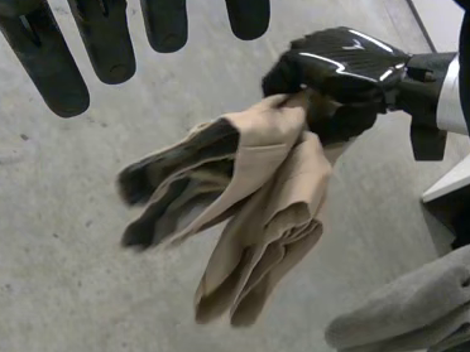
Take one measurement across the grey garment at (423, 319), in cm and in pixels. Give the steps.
True size: about 10.3 cm
Edge pixels: (403, 277), (439, 350)
Apparent size = sqrt((439 - 403)^2 + (350 - 277)^2) = 81 px
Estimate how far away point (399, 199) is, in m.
1.600
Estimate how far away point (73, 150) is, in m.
0.765
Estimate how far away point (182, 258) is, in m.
0.851
